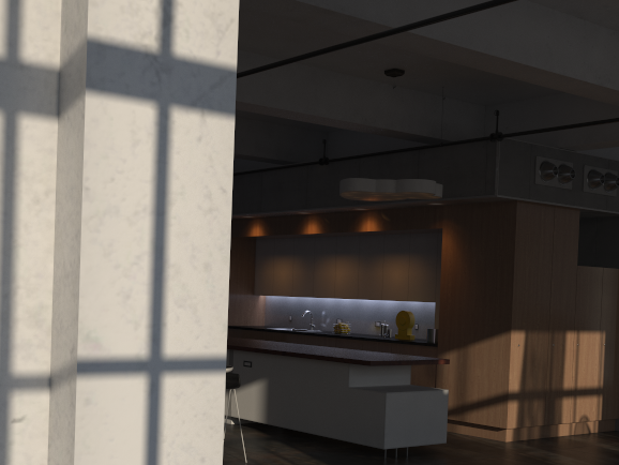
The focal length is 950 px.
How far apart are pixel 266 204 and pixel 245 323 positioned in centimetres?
252

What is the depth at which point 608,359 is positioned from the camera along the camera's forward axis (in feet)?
39.0

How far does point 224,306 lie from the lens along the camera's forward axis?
2.31 metres

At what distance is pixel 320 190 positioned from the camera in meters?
12.6

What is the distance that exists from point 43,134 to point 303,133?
463 inches

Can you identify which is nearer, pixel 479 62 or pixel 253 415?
pixel 479 62

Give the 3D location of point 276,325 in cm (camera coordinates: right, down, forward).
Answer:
(-52, 149, 1514)

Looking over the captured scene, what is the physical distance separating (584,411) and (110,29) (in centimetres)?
1047

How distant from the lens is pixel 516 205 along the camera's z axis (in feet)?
35.3

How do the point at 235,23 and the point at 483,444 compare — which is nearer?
the point at 235,23

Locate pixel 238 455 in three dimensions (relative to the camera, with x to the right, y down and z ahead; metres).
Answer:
(-0.68, 2.15, 8.99)

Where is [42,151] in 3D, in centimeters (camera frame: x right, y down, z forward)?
(-61, -18, 216)

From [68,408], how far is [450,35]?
18.6 feet

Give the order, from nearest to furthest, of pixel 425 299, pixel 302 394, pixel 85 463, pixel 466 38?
pixel 85 463 < pixel 466 38 < pixel 302 394 < pixel 425 299

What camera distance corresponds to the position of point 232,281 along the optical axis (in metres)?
15.0

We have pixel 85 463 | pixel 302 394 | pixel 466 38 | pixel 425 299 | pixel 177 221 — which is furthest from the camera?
pixel 425 299

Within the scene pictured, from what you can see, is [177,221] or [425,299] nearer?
[177,221]

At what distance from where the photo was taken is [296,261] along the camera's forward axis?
14.5 meters

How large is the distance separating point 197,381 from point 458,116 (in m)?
9.75

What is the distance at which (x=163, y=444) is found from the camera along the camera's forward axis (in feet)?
7.17

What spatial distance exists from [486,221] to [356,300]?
323 centimetres

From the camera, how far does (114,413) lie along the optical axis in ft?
6.90

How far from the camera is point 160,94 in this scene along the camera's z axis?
221cm
